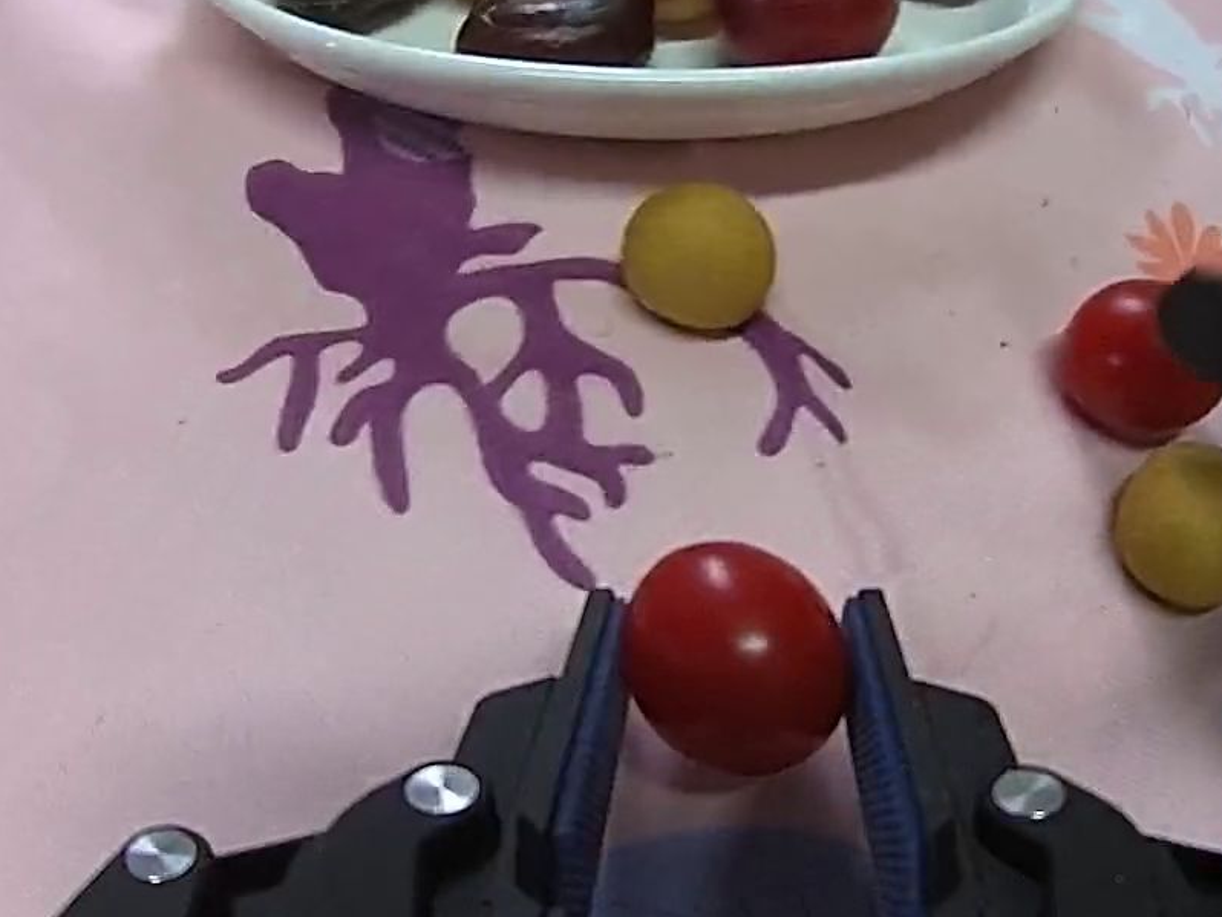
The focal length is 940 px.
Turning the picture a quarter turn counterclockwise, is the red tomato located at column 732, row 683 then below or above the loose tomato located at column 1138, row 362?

below

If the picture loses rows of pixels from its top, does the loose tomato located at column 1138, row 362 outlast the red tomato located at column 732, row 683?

no

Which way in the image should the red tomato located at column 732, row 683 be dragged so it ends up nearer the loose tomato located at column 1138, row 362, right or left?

right

